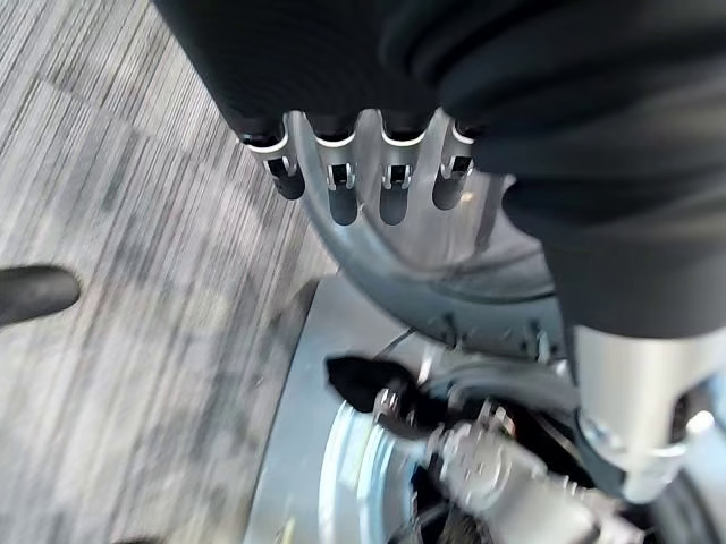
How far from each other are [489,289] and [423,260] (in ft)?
0.247

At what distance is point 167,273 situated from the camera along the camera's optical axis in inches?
20.63

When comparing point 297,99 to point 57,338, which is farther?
point 57,338

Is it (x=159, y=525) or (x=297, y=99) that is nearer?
(x=297, y=99)

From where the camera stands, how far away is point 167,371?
1.748 ft

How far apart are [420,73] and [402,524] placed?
507mm

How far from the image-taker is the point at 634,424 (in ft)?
0.289

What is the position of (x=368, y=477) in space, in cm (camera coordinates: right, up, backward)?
(-0.4, -24.6, -47.2)

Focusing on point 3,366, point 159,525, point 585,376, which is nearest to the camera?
point 585,376

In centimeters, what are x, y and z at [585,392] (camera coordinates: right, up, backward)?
(5.6, -2.6, -9.3)

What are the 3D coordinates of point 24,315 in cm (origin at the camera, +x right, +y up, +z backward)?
(-41.3, -2.7, -41.9)

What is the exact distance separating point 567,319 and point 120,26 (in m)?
0.648

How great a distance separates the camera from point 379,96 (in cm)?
7.0

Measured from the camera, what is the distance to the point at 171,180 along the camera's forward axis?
0.519m

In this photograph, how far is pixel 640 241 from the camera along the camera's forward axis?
61 mm

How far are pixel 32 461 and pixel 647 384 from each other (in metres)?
0.637

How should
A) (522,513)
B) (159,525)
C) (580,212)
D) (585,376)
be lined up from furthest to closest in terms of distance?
1. (159,525)
2. (522,513)
3. (585,376)
4. (580,212)

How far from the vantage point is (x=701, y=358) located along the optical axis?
7.3 cm

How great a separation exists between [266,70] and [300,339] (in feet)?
2.005

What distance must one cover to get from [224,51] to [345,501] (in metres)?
0.519

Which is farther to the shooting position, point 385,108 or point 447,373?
point 447,373

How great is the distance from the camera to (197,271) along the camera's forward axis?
0.551m

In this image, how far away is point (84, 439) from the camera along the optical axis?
474 millimetres
